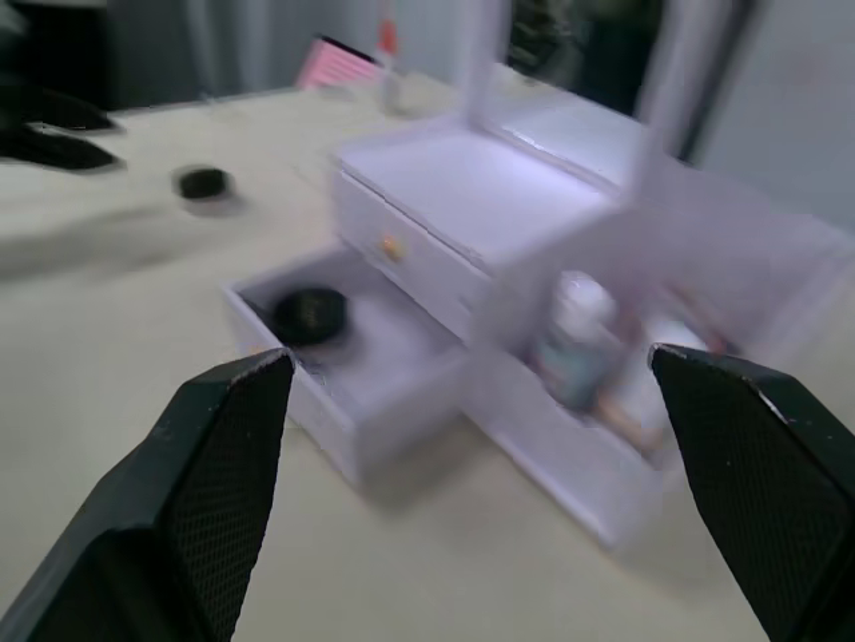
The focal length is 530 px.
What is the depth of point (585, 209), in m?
0.322
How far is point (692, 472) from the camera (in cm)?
8.8
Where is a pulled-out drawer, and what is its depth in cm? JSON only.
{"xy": [405, 391], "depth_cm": 28.4}
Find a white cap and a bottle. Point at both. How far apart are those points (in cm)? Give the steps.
White cap: at (585, 306), depth ≈ 26.4 cm
Bottle: at (577, 348), depth ≈ 27.5 cm
Gap in the image plane ≈ 2.1 cm
Depth gap = 27.5 - 26.4 = 1.1 cm
Total distance = sqrt(gap in the image plane^2 + depth gap^2) = sqrt(2.1^2 + 1.1^2) = 2.4 cm
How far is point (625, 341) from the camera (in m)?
0.284
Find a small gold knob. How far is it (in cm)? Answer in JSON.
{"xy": [390, 246], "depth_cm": 33.1}
